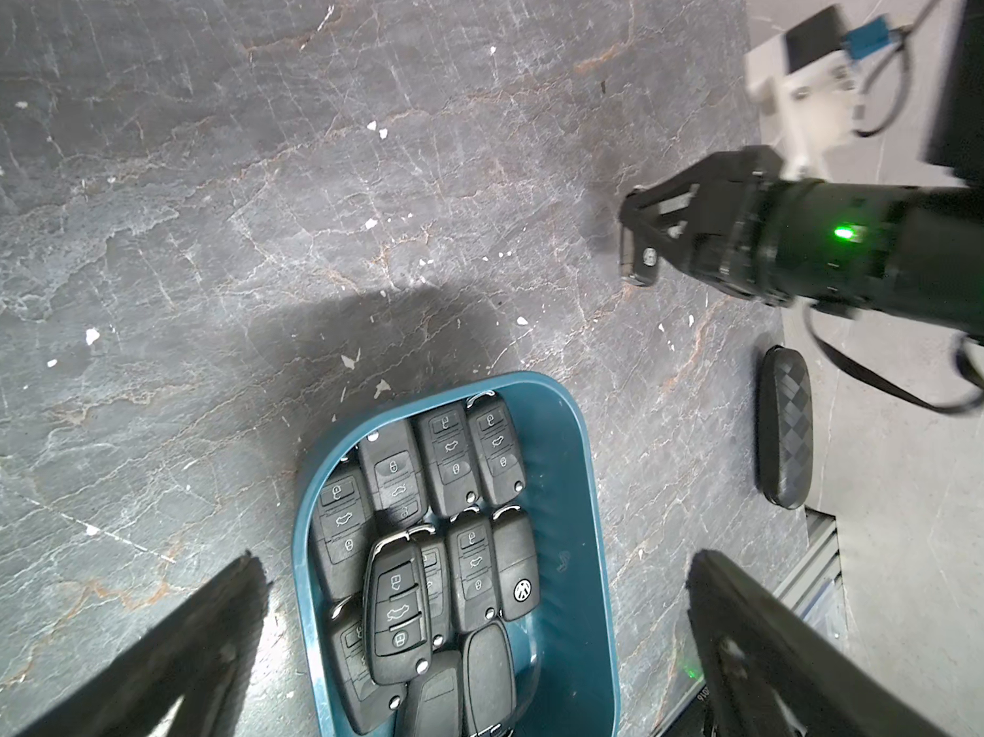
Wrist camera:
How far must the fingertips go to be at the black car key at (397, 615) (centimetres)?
About 15.6cm from the black car key at (397, 615).
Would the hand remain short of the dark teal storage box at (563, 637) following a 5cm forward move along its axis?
yes
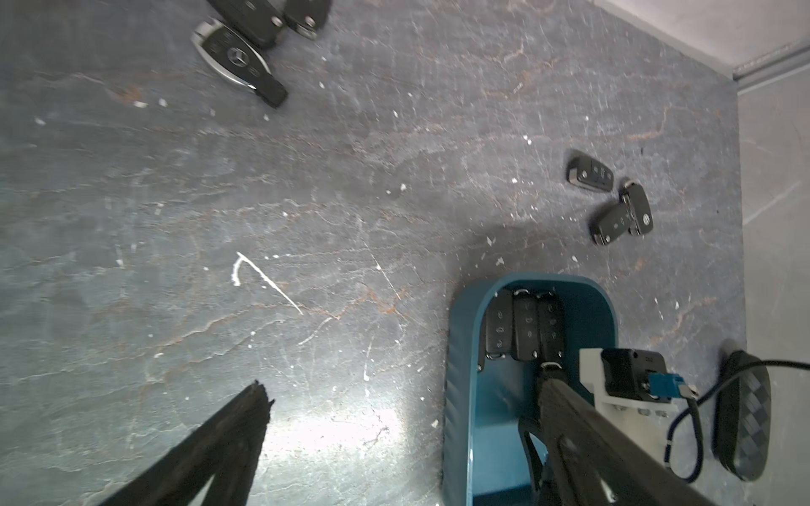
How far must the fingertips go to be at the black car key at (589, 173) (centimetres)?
About 35.6cm from the black car key at (589, 173).
